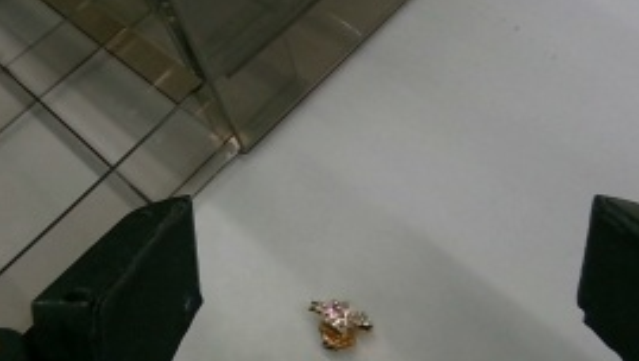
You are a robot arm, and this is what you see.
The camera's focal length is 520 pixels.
What's the distance to the spot at pixel [293, 129] from the camera position? Report lengths in millimetres. Format: JSON
Answer: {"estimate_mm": 174}
What's the distance to the spot at pixel [471, 243] from the camera position? Report lengths in millimetres. Format: JSON
Answer: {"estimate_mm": 146}
What's the distance to the spot at pixel [637, 127] from the camera position? Report lengths in millimetres. Format: JSON
Answer: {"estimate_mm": 156}
What's the distance to the spot at pixel [443, 13] from the camera position? Report lengths in millimetres. Format: JSON
Answer: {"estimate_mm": 190}
What's the distance to the spot at pixel [276, 43] from the camera position? Report lengths in millimetres. Format: JSON
Answer: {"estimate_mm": 148}
What's the distance to the spot at pixel [583, 167] from the camera position? Report lengths in millimetres. Format: JSON
Answer: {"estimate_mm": 152}
Does the spot at pixel [364, 105] fall at a range of less than 330 mm from the camera? Format: JSON
Answer: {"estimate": true}
